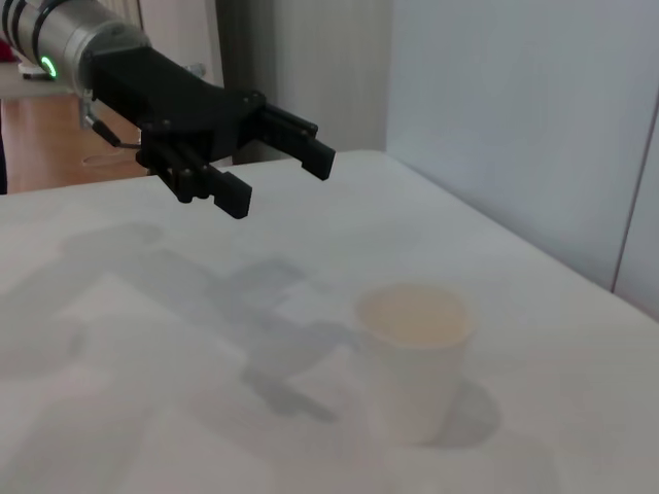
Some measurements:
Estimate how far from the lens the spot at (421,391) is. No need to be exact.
That's 37 cm.
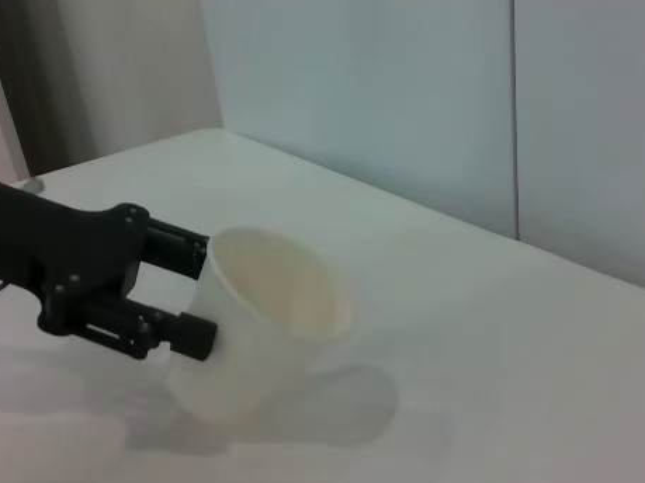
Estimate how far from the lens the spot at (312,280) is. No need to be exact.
That's 43 cm.
